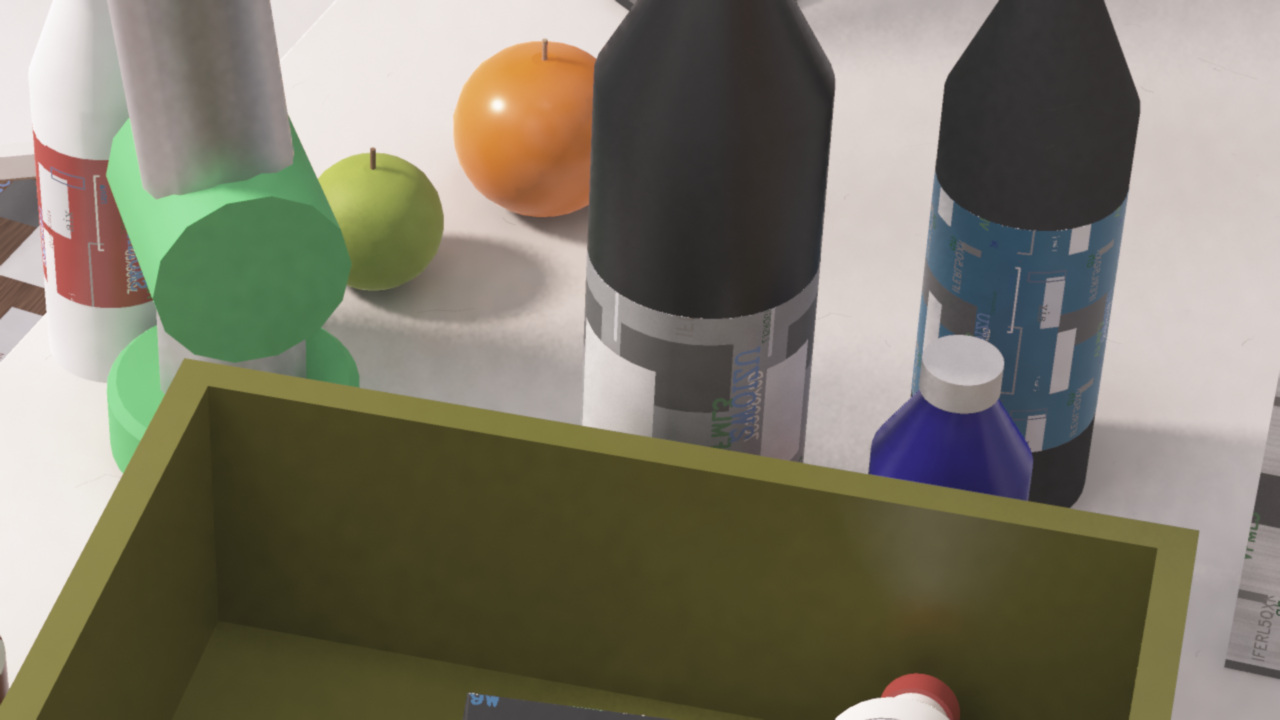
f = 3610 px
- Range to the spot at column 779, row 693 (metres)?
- ~1.37 metres
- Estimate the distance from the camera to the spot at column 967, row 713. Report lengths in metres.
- ~1.35 metres
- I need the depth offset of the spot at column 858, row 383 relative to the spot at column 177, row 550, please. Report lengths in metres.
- ~0.21 metres
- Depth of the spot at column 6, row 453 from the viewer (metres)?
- ~1.49 metres
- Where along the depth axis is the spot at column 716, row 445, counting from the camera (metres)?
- ~1.36 metres
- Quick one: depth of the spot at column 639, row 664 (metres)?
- ~1.37 metres
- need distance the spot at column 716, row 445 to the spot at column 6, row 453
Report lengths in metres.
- ~0.32 metres
